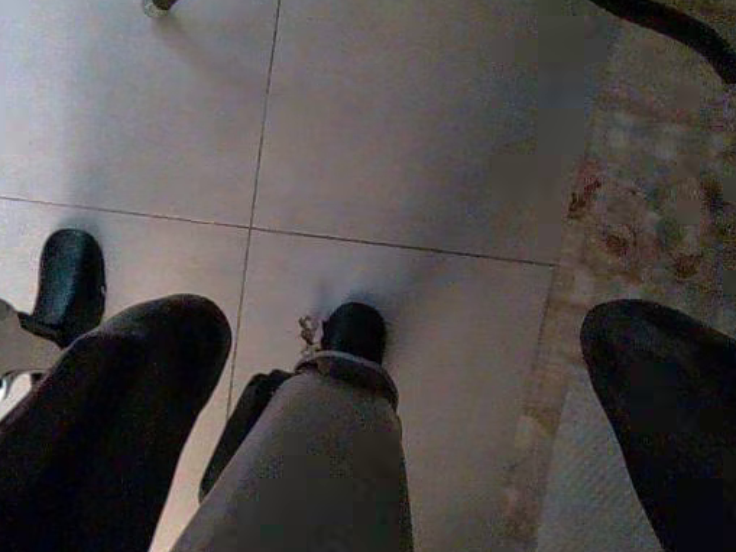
How far does the surface at (175, 321) lie from the point of view of this shot? A rough figure will do. Write numbers in words.
Answer:
nine centimetres
Is the camera more than 40 centimetres away from the surface at (308, 333)?
Answer:
yes
depth from camera for the surface at (706, 250)
A rough figure will do. Write numbers in words.
Answer:
sixty-four centimetres
which one is more distant the surface at (434, 279) or the surface at (649, 7)
Answer:
the surface at (434, 279)
At what distance from the camera does the surface at (508, 259) appear? A rough figure will do. Write numbers in words.
Answer:
sixty-four centimetres
How much distance lies between the surface at (308, 333) and the surface at (706, 250), point to point? A rough figure will do. Write numbers in words.
Answer:
forty-four centimetres
How far back from the lens is the surface at (694, 153)? A rough figure will do. Write numbers in words.
Answer:
sixty-four centimetres
